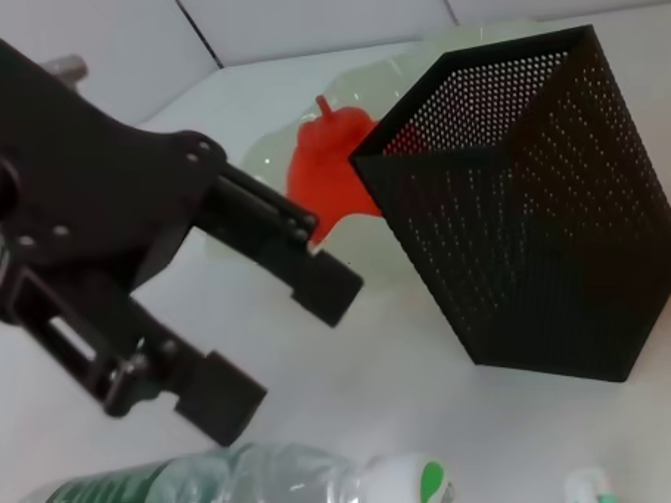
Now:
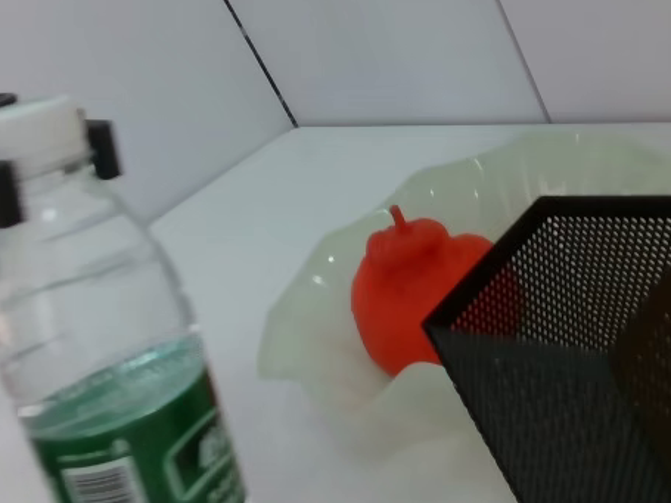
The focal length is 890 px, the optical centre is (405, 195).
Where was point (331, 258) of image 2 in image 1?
[267, 161]
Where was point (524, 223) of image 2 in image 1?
[432, 75]
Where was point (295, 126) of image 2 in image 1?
[220, 67]
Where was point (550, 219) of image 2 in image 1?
[455, 73]
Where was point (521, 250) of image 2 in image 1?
[430, 99]
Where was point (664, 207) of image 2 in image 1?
[541, 45]
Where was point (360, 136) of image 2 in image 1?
[284, 67]
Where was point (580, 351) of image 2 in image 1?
[476, 148]
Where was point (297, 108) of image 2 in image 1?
[221, 50]
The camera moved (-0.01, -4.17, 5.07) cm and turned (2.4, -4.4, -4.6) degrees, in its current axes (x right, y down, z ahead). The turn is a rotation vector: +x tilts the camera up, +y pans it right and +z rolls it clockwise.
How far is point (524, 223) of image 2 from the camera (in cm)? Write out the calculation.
Same point in image 1: (432, 75)
Lens distortion: small
Corrected for the turn = (432, 75) rotated by (-2.4, 4.4, 4.6) degrees = (508, 117)
Shift in y = 117 - 223 = -106 px
Pixels from centre = 117 - 195 = -78 px
Depth = (focal length · move down - pixels from centre · move ahead) / shift = (890 · (-4.17) - (-78) · 5.07) / (-106) = (-3711.3 - (-395.46)) / (-106) = -3315.84 / (-106) = 31.3 cm
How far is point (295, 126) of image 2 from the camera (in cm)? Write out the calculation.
Same point in image 1: (220, 67)
Lens distortion: small
Corrected for the turn = (220, 67) rotated by (-2.4, 4.4, 4.6) degrees = (300, 95)
Shift in y = 95 - 126 = -31 px
Pixels from centre = 95 - 195 = -100 px
Depth = (focal length · move down - pixels from centre · move ahead) / shift = (890 · (-4.17) - (-100) · 5.07) / (-31) = (-3711.3 - (-507)) / (-31) = -3204.3 / (-31) = 103.4 cm
